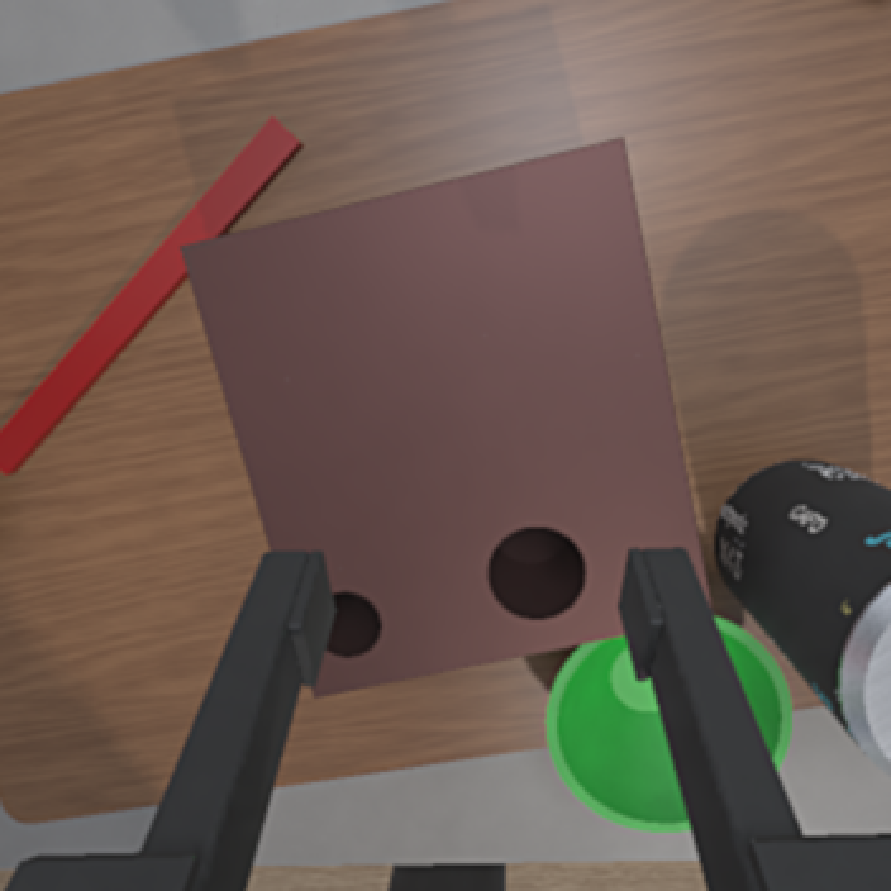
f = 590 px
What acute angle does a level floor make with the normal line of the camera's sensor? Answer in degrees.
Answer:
77
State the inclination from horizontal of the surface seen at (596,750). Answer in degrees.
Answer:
50
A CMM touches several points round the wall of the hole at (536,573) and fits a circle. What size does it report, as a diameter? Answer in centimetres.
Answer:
3.4
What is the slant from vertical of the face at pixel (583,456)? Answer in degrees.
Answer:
90
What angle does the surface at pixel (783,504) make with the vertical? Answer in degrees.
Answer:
0
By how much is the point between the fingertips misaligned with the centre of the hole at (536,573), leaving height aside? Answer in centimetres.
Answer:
4.0
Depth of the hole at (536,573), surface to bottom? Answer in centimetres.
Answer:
4.9
